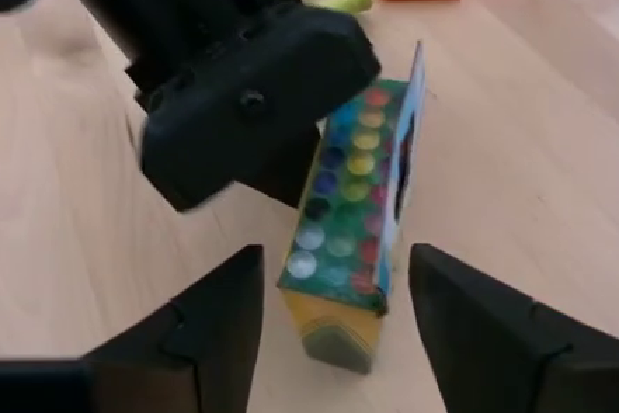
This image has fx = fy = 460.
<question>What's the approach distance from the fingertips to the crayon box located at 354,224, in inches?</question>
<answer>0.6</answer>
